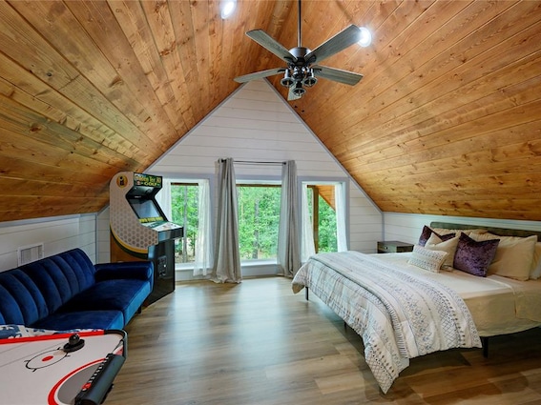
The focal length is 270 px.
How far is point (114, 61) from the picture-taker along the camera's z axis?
1.78m

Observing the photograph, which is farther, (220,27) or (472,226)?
(472,226)

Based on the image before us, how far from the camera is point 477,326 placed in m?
2.27

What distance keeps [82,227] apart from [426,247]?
4.61m

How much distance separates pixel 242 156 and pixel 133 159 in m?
1.77

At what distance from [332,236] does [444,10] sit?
14.4 feet

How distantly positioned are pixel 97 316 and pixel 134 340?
649 millimetres

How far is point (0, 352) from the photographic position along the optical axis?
118 centimetres

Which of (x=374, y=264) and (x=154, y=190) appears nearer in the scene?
(x=374, y=264)

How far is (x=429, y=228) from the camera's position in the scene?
13.0ft

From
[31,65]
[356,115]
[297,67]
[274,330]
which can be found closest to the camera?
[31,65]

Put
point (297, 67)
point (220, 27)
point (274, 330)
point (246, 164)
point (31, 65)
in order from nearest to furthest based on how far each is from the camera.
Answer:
point (31, 65), point (297, 67), point (220, 27), point (274, 330), point (246, 164)

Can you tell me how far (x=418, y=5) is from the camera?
200 cm

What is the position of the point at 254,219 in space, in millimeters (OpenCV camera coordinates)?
(-308, 329, 5207)

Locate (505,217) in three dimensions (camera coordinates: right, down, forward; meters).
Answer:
(2.88, 0.19, 3.32)

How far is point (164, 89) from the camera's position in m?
2.65

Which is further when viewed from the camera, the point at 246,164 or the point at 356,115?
the point at 246,164

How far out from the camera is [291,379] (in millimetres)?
2128

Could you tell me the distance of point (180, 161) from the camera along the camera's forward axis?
15.0 feet

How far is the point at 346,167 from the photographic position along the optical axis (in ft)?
16.8

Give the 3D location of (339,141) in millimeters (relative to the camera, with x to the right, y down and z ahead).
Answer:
(1144, -1015, 4541)

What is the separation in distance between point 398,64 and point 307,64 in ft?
3.35

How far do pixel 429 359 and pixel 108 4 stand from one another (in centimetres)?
343
